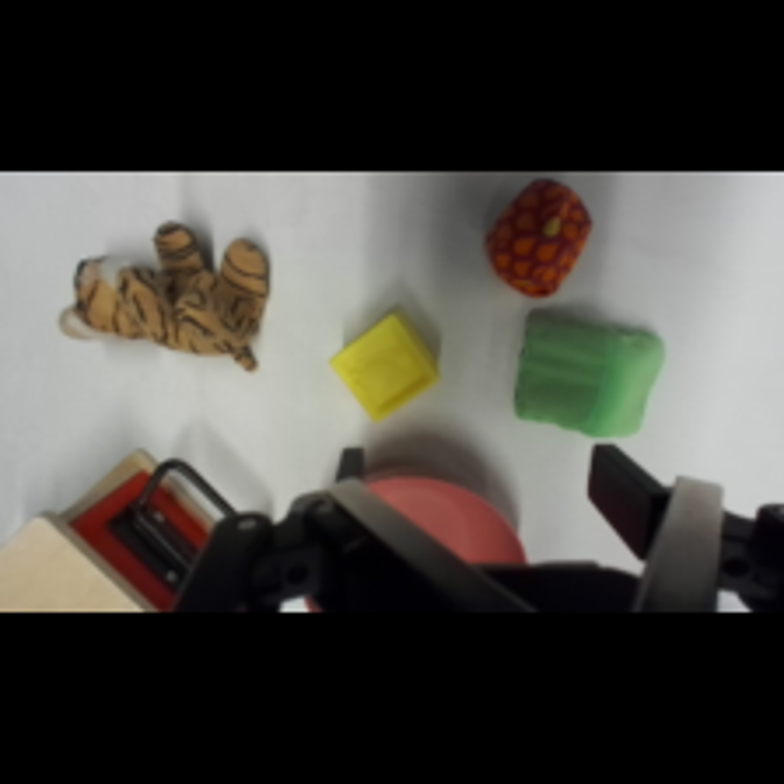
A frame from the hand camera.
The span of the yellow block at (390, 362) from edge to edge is 58 millimetres.
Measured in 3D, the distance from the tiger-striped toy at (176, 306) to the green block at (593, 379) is 271 millimetres.
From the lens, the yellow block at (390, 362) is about 290 millimetres away.
